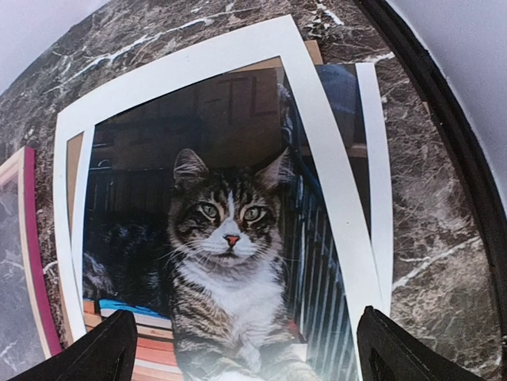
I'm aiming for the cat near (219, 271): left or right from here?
Left.

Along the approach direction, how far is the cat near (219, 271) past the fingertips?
About 94mm.

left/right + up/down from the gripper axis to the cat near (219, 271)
22mm to the left, 56mm down.

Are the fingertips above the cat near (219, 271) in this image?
No.

